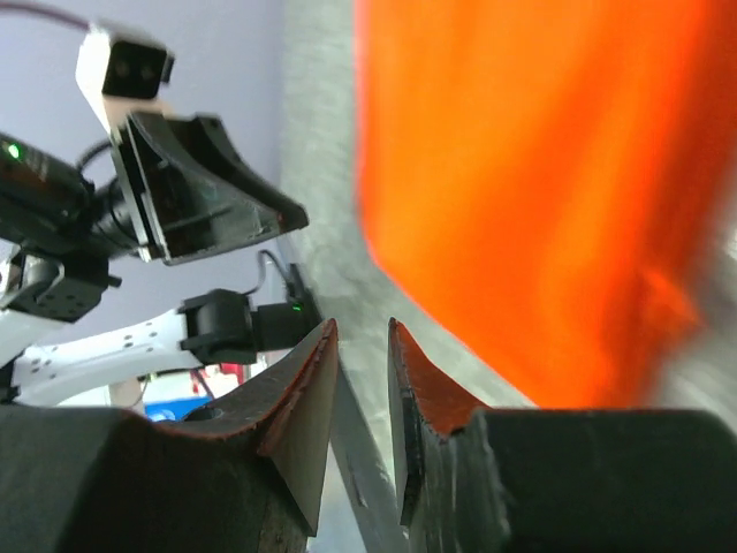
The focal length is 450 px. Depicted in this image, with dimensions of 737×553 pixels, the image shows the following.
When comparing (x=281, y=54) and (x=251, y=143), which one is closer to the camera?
(x=281, y=54)

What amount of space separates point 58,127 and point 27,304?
384mm

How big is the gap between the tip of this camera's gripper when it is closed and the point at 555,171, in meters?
0.083

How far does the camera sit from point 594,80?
131 mm

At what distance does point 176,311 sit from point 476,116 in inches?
18.48

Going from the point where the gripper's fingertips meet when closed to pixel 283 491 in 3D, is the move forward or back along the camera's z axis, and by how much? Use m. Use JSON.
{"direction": "back", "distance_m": 0.071}

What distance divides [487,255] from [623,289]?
63 mm

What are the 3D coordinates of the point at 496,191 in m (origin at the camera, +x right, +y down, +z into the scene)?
(0.047, -0.032, 0.177)

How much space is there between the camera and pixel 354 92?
37.7 centimetres

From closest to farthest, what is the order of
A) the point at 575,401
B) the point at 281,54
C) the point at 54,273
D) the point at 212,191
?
1. the point at 575,401
2. the point at 212,191
3. the point at 54,273
4. the point at 281,54

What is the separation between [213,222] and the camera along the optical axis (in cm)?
28.9

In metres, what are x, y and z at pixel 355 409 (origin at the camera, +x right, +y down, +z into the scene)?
(-0.023, 0.136, 0.456)

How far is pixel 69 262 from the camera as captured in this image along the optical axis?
0.355 meters

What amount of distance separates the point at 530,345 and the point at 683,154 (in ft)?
0.266

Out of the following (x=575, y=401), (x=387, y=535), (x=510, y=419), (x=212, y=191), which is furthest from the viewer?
(x=387, y=535)

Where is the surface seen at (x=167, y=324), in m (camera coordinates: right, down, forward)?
(-0.249, 0.059, 0.533)

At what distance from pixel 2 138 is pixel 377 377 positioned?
0.319 metres

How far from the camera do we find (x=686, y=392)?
134mm

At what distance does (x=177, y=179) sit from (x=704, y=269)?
28.3cm

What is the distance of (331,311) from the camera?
1.698 feet

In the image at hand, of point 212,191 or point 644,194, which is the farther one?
point 212,191

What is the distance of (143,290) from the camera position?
819 millimetres

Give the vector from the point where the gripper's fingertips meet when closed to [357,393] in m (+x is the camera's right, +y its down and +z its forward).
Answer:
(-0.015, 0.100, 0.299)

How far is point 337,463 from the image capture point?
1.740 ft

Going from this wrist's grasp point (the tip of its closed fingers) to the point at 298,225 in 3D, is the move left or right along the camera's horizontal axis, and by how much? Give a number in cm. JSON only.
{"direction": "left", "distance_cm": 4.6}

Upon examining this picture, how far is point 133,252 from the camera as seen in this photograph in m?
0.359

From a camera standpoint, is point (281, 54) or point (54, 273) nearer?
point (54, 273)
